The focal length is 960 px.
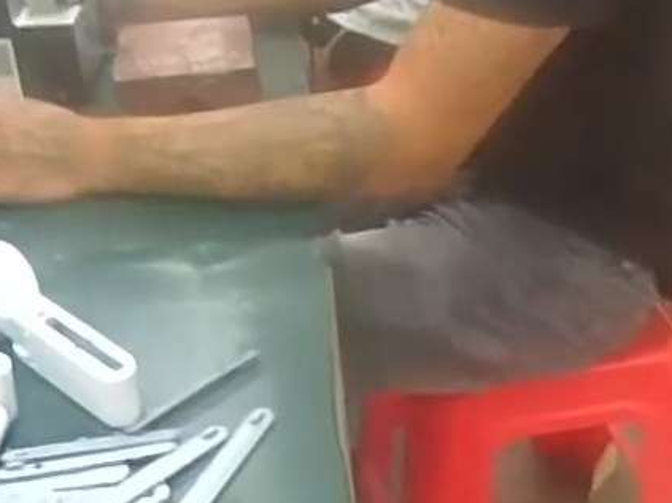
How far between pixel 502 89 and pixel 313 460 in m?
0.325

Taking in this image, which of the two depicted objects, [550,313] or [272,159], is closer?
[272,159]

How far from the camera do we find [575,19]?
0.683 meters

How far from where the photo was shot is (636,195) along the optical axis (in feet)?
2.776

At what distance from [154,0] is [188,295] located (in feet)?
1.705

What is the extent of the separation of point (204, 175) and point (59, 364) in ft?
0.767

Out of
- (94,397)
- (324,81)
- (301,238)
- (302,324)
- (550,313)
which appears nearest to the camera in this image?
(94,397)

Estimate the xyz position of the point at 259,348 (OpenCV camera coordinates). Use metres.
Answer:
(-0.046, 0.058, 0.572)

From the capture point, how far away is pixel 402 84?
694mm

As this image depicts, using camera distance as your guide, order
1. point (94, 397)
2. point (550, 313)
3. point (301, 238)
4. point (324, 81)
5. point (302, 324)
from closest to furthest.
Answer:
1. point (94, 397)
2. point (302, 324)
3. point (301, 238)
4. point (550, 313)
5. point (324, 81)

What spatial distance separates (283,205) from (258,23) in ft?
1.572

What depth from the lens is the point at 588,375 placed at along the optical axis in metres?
0.986

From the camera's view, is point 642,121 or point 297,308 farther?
point 642,121

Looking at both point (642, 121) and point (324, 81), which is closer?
point (642, 121)

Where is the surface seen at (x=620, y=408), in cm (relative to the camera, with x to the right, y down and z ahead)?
(28.7, 16.0, 100.5)

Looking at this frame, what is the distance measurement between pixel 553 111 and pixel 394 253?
0.677 feet

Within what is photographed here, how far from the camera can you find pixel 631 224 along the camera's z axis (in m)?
0.867

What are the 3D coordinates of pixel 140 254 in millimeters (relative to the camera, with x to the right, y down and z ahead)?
(-140, 2, 676)

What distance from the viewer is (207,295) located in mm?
624

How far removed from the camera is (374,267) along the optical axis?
0.858m

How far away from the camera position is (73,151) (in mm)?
716

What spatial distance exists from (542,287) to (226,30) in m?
0.384

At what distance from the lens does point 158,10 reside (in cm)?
103.9
